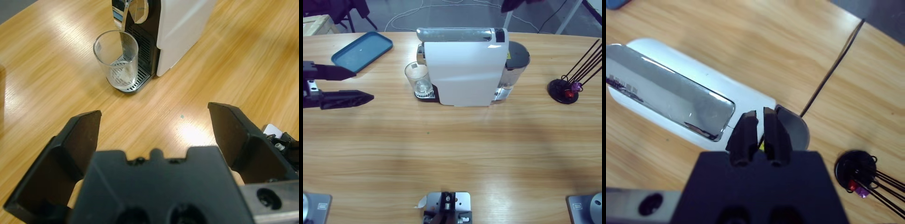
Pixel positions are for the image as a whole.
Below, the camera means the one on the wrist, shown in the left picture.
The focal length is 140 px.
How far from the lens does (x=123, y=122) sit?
308mm

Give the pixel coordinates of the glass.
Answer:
[116, 58]

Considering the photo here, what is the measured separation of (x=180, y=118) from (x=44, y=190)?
28.7cm

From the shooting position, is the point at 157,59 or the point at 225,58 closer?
the point at 157,59

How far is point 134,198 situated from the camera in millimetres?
42

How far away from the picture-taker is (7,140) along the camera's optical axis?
0.274m

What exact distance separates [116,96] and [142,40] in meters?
0.133

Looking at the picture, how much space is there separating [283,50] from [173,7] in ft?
1.436

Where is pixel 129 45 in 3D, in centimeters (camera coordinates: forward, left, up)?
(26.3, 4.3, 14.3)

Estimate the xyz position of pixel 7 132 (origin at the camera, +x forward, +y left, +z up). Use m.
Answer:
(0.279, 0.300, -0.024)

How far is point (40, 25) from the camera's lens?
35.6 centimetres

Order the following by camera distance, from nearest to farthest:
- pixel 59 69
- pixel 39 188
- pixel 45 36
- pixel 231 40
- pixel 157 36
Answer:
pixel 39 188, pixel 157 36, pixel 59 69, pixel 45 36, pixel 231 40

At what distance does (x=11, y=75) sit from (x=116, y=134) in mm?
282

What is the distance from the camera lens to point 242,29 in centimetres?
41.7

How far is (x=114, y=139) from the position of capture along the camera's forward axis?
11.66 inches

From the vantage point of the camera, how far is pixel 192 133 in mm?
316

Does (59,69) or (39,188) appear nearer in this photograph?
(39,188)

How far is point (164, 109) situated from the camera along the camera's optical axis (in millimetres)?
326
